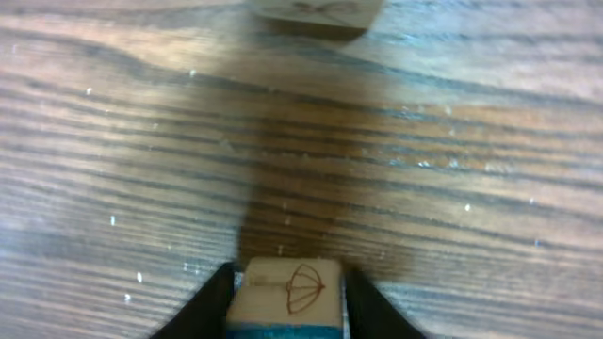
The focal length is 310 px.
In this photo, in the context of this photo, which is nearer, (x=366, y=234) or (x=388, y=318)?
(x=388, y=318)

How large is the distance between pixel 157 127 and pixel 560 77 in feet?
0.381

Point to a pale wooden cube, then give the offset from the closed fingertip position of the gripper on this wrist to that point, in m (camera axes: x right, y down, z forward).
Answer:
(287, 286), offset (-0.003, -0.002, -0.010)

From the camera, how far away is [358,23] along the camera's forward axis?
0.083 meters

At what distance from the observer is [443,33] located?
8.2 cm

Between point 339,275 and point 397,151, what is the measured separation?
0.041 m

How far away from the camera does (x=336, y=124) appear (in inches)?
3.55

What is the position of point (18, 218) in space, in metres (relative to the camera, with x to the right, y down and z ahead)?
(-0.101, 0.018, 0.109)

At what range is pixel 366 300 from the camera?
7.0cm

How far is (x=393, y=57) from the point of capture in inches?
3.32

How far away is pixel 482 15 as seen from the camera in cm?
8.0

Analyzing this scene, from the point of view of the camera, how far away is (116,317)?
115 millimetres

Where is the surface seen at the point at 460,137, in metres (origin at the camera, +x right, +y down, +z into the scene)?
(0.046, -0.009, 0.087)

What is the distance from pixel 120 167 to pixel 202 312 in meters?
0.061

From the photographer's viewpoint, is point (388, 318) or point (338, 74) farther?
point (338, 74)

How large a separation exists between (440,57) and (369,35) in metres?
0.020

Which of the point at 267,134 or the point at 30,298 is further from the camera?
the point at 30,298

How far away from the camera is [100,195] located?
10.4cm
